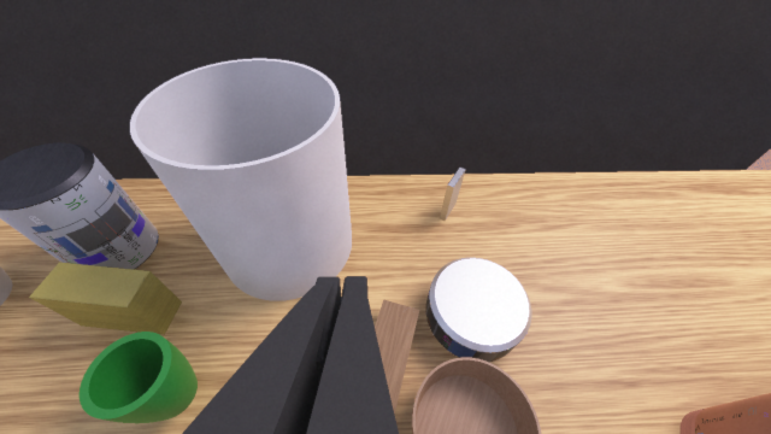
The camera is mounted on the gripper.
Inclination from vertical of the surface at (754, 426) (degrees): 0 degrees
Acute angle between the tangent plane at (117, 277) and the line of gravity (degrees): 90 degrees
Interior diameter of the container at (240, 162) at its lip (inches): 5.0 inches
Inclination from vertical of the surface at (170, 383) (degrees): 1 degree
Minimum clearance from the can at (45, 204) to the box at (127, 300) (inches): 0.5 inches
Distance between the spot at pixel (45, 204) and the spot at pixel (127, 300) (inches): 3.6 inches
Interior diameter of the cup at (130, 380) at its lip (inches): 1.6 inches
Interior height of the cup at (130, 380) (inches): 2.2 inches
